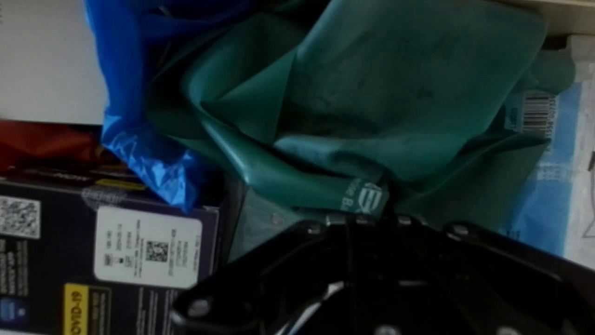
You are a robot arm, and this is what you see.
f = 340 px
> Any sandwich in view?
no
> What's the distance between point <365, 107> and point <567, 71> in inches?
Measured in 3D, the distance from point <365, 107> to point <567, 71> is 4.2in.
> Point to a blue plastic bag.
<135, 144>
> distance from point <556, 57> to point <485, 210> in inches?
The distance separating point <556, 57> and point <485, 210> is roughly 3.2in.
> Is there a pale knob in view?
no
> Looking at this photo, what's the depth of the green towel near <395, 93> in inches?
The range from the camera to the green towel near <395, 93> is 5.8in.
